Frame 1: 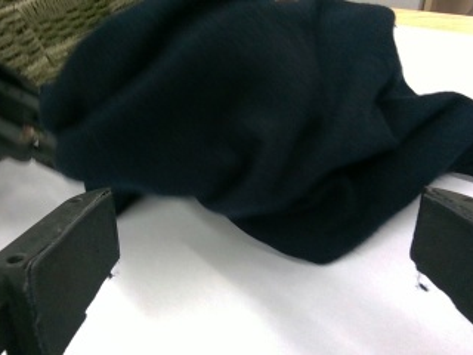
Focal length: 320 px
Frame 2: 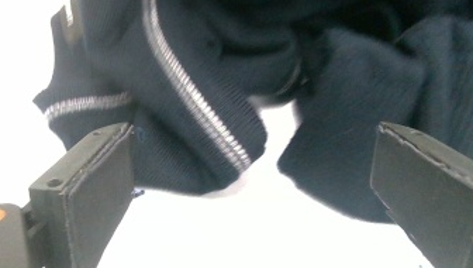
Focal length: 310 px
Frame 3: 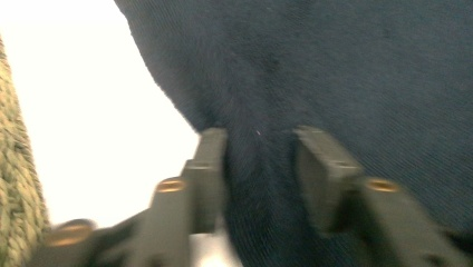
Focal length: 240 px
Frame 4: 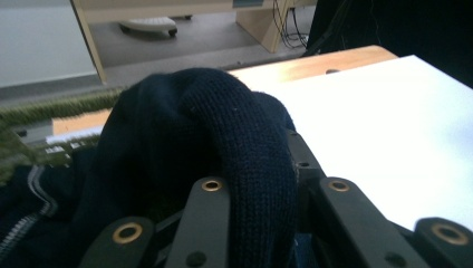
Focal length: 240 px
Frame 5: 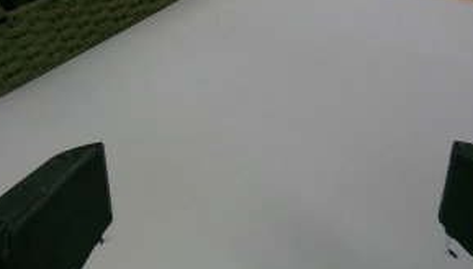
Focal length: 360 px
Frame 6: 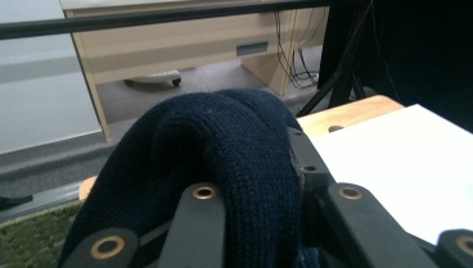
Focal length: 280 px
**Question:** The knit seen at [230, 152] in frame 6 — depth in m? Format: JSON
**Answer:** {"value_m": 0.076}

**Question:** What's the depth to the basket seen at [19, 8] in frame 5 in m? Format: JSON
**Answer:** {"value_m": 0.368}

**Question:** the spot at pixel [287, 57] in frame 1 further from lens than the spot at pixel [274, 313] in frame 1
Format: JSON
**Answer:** {"value": false}

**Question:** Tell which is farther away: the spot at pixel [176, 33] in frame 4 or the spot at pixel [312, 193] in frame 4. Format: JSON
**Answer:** {"value": "spot at pixel [176, 33] in frame 4"}

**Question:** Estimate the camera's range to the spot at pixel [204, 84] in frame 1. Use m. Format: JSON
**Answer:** {"value_m": 0.140}

